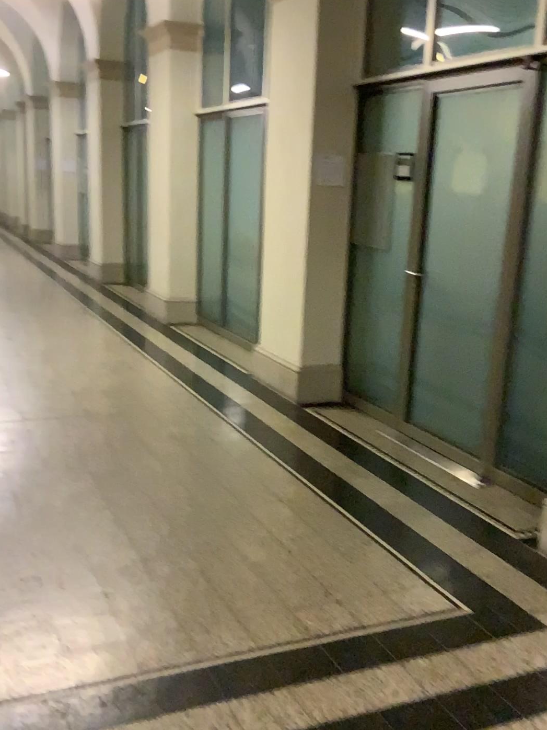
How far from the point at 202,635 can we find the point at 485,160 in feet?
9.48

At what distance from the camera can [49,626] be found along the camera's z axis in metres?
2.91

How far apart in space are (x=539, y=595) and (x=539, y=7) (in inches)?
103

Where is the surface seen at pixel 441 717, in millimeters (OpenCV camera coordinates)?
(498, 1042, 2440)

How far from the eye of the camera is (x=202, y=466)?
4.70m

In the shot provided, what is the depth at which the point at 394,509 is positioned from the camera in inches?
162

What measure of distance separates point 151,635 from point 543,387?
2343mm

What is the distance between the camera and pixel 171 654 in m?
2.76

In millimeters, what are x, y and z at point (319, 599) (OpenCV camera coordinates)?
(177, 887, 3147)

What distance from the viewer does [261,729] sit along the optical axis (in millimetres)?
2376

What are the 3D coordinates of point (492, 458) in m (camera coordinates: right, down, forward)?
(1.19, 0.51, 4.50)

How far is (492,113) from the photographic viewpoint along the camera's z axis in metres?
4.36

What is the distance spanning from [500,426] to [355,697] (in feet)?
7.36

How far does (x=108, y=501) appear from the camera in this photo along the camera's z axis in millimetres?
4099

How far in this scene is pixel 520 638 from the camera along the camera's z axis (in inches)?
114

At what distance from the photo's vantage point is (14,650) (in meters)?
2.76
